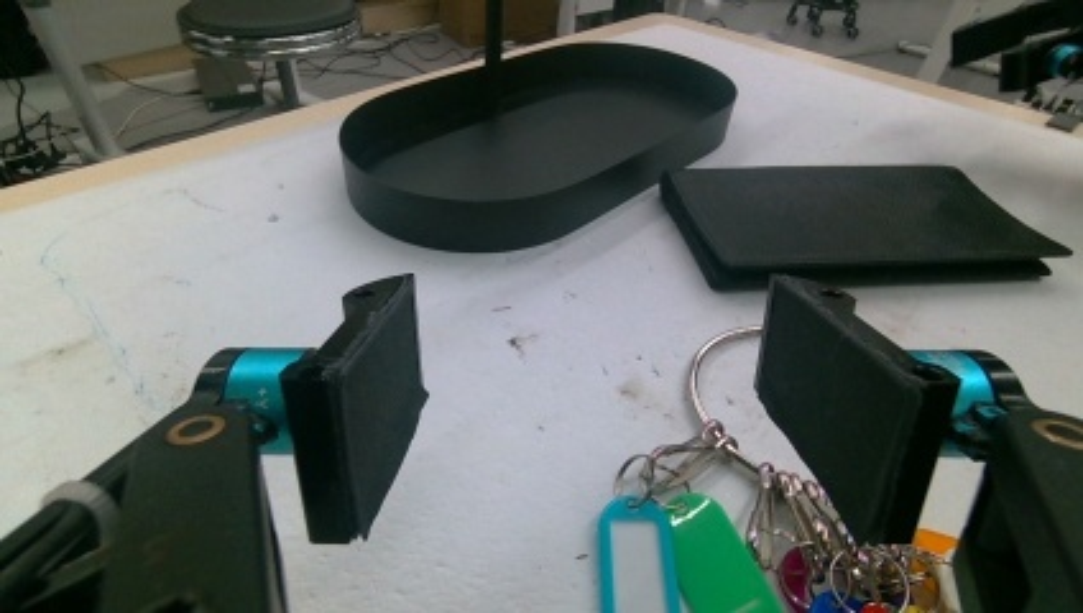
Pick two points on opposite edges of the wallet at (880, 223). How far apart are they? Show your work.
Actual span ≈ 18.9 cm
Opposite edges: (681, 230), (1018, 219)
Span in the image = √((1018 − 681)² + (230 − 219)²) = 337 px
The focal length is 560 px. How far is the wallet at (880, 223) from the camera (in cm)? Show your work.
Depth = focal length × actual span / span in the image = 560 × 18.9 / 337 = 31.4 cm
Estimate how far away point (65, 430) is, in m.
0.19
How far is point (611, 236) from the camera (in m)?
0.30
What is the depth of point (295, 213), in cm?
29.8
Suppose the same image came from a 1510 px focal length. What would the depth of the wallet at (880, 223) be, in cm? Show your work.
Depth = focal length × actual span / span in the image = 1510 × 18.9 / 337 = 84.7 cm
